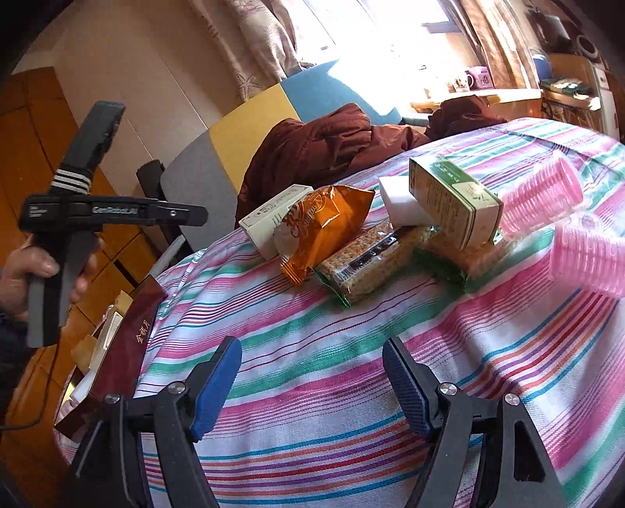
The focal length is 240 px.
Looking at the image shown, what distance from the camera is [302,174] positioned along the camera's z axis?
0.379m

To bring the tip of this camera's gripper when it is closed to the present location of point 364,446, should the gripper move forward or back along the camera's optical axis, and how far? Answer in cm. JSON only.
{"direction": "back", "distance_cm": 3.9}

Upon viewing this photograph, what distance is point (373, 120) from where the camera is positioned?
77.4 centimetres

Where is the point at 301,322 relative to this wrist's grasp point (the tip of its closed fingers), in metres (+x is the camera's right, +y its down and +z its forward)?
(-0.009, 0.000, 0.053)

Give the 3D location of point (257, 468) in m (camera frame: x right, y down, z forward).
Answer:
(-0.030, 0.107, 0.098)

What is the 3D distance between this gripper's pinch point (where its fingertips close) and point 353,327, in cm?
3.6

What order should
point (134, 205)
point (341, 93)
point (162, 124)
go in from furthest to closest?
1. point (162, 124)
2. point (341, 93)
3. point (134, 205)

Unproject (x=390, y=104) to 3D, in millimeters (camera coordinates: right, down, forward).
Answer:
(322, -691, 761)

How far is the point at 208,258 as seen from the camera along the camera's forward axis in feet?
1.355

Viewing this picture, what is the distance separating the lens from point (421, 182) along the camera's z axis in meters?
0.146

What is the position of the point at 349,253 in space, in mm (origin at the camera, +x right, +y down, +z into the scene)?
(31, -17, 193)

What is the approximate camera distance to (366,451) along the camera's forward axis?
8.7cm

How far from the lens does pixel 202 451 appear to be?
0.388 ft

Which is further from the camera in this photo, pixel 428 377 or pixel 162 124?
pixel 162 124

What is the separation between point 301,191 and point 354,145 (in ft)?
0.546

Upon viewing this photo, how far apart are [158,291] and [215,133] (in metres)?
0.830

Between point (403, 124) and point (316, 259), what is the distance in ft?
2.912

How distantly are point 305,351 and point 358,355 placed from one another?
0.039 meters

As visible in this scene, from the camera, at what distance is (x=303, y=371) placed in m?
0.144

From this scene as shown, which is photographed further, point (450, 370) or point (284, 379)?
point (284, 379)

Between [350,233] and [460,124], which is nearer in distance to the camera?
[350,233]

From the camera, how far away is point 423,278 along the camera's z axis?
154 mm

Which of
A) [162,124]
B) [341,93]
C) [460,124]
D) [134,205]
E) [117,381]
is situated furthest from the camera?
[162,124]

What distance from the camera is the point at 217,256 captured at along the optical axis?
38.5cm

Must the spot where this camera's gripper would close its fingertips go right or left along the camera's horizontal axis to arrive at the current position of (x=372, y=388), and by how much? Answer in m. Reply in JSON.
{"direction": "right", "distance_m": 0.031}

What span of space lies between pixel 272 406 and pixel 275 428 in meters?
0.016

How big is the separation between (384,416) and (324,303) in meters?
0.101
